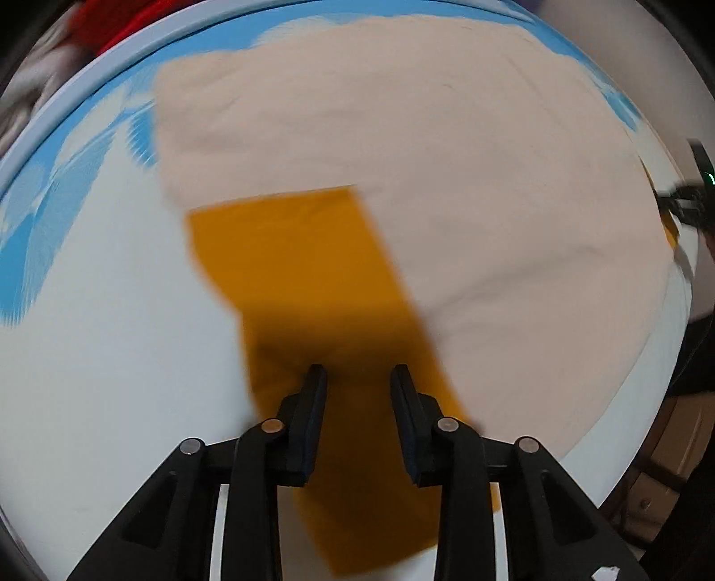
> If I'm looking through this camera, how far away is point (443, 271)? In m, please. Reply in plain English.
In camera coordinates, point (443, 271) has a depth of 0.123 m.
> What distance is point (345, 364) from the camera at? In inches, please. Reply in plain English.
Relative to the camera, point (345, 364) sits at a depth of 4.5 in.
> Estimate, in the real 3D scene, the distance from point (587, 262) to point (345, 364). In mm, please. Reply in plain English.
distance from point (587, 262) to point (345, 364) is roughly 168 mm
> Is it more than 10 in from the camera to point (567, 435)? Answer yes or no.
no
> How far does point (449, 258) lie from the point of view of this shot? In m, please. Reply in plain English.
The z-distance from the camera to point (449, 258) is 0.124 m.
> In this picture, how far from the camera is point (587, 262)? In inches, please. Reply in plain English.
Point (587, 262) is at a depth of 5.3 in.
